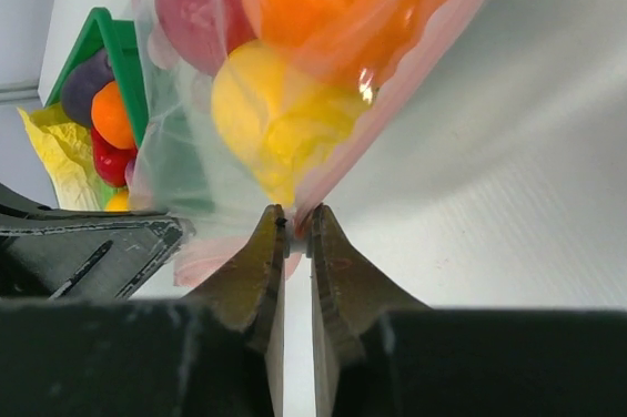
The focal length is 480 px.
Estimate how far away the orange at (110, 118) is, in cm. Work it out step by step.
Actual span ~ 6.1 cm
Endpoints: (101, 91), (120, 148)
Span in pixels = sqrt((120 - 101)**2 + (148 - 91)**2) = 60 px
Distance from the camera = focal length * actual span / span in pixels = 480 * 6.1 / 60 = 48.8 cm
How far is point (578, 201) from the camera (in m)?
0.232
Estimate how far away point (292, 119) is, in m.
0.168
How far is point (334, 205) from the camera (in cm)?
36.1
